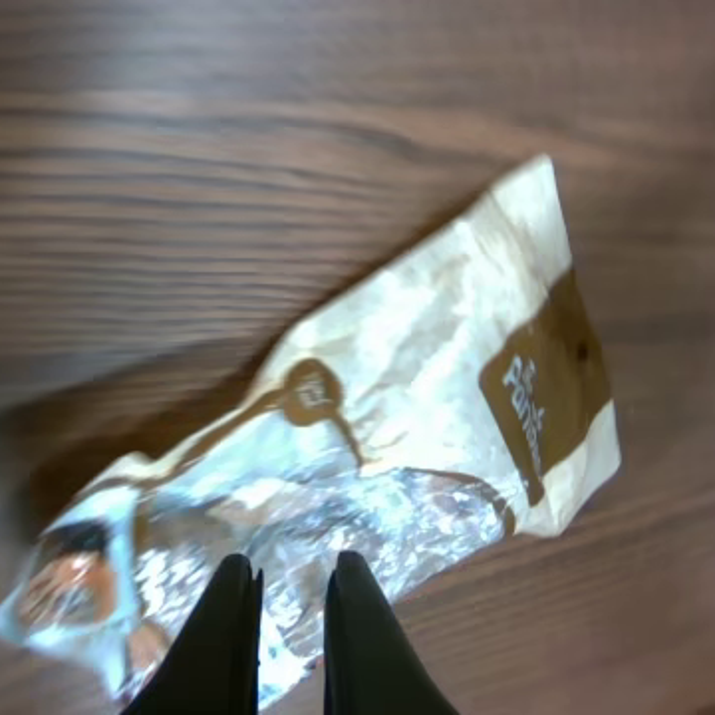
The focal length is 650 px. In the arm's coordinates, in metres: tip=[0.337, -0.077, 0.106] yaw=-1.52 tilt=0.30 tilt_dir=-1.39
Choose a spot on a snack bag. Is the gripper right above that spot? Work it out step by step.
Snack bag: pixel (414, 443)
Spot straight below the gripper: (172, 319)
Offset right in the image ≈ 0.076 m
Offset up in the image ≈ -0.043 m
Image right, in the arm's axes = (cos(yaw), sin(yaw)) = (cos(-1.52), sin(-1.52)) = (0.051, -0.999)
Image up, in the arm's axes = (-sin(yaw), cos(yaw)) = (0.999, 0.051)
Move = offset right * image right + offset up * image up = 0.076 * (0.051, -0.999) + (-0.043) * (0.999, 0.051) = (-0.039, -0.078) m
Goal = tip + move = (0.337, -0.077) + (-0.039, -0.078) = (0.298, -0.155) m
Length of the move = sqrt((-0.039)^2 + (-0.078)^2) = 0.087 m
Lined up (within 0.02 m)? 0.087 >= 0.02, so no
